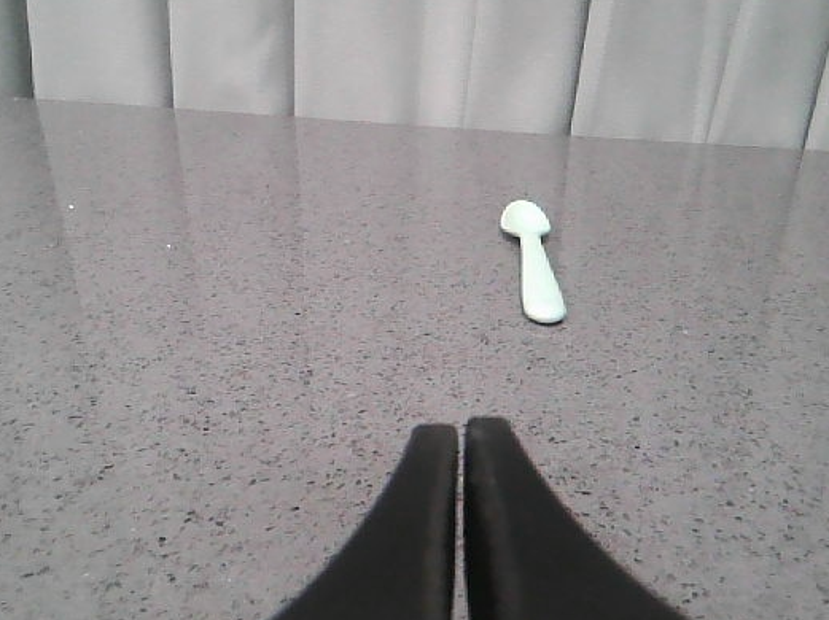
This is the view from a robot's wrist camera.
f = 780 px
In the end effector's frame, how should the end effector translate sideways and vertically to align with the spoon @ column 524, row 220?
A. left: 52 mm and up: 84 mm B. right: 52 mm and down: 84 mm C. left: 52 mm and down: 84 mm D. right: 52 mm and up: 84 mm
B.
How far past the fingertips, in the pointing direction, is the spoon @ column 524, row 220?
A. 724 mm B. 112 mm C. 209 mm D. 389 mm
D.
